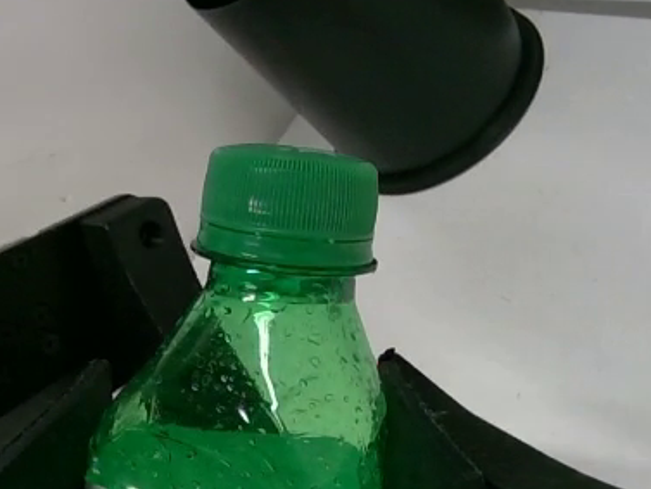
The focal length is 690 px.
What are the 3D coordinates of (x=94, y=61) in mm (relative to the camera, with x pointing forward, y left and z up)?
(722, 248, 196)

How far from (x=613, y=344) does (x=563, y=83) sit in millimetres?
255

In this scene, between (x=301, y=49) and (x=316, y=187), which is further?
(x=301, y=49)

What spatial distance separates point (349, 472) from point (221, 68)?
0.749 meters

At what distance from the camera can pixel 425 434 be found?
0.330ft

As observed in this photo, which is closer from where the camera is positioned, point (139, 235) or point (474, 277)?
point (139, 235)

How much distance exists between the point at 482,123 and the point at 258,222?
0.549 metres

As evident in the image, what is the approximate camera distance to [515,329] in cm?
53.1

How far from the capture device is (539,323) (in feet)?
1.706

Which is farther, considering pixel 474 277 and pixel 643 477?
pixel 474 277

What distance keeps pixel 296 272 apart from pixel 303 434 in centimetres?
2.6

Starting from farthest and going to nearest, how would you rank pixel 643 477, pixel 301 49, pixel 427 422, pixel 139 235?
pixel 301 49, pixel 643 477, pixel 139 235, pixel 427 422

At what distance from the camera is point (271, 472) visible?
102mm

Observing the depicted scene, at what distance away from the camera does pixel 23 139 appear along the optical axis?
704mm

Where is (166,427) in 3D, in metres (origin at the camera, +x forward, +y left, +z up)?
(0.107, 0.026, -0.030)

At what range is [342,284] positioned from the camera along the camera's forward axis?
118 mm

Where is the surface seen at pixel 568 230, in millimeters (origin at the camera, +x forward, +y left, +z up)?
(548, -188, 10)

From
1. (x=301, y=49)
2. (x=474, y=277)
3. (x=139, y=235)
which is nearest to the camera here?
(x=139, y=235)

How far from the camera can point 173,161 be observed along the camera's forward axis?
2.644ft

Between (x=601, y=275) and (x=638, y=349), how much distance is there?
0.065m

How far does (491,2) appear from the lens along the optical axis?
59.2cm

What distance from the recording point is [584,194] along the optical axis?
0.556 metres

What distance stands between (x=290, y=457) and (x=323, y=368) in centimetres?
1.6
